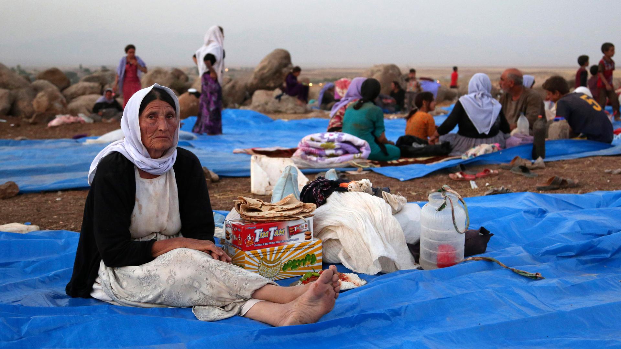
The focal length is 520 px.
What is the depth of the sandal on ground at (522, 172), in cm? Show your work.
Edge pixels: (512, 167), (537, 175)
Real size ~ 29.2 cm
Apparent size = sqrt((537 - 512)**2 + (175 - 167)**2) = 26 px
Distance from the camera = focal length * real size / apparent size = 520 * 29.2 / 26 = 584.0 cm
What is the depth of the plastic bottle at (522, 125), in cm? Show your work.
Edge pixels: (522, 112), (523, 134)
Real size ~ 29.4 cm
Apparent size = sqrt((523 - 522)**2 + (134 - 112)**2) = 22 px
Distance from the camera = focal length * real size / apparent size = 520 * 29.4 / 22 = 694.9 cm
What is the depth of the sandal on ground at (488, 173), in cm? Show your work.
Edge pixels: (475, 175), (498, 170)
Real size ~ 25.6 cm
Apparent size = sqrt((498 - 475)**2 + (175 - 170)**2) = 24 px
Distance from the camera = focal length * real size / apparent size = 520 * 25.6 / 24 = 554.7 cm
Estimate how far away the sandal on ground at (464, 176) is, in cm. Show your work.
Edge pixels: (448, 176), (476, 176)
Real size ~ 29.5 cm
Apparent size = 476 - 448 = 28 px
Distance from the camera = focal length * real size / apparent size = 520 * 29.5 / 28 = 547.9 cm
